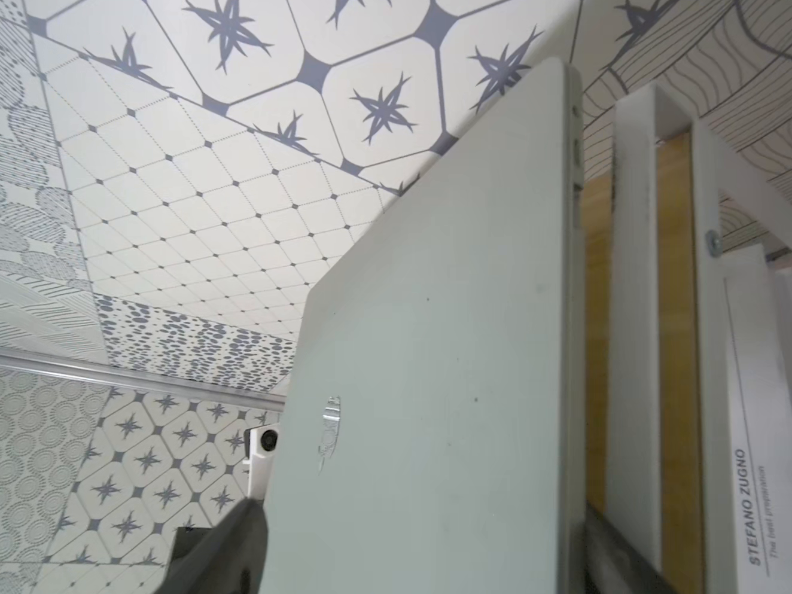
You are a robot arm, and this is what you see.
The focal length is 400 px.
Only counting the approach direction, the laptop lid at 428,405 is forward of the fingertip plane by 2 inches.
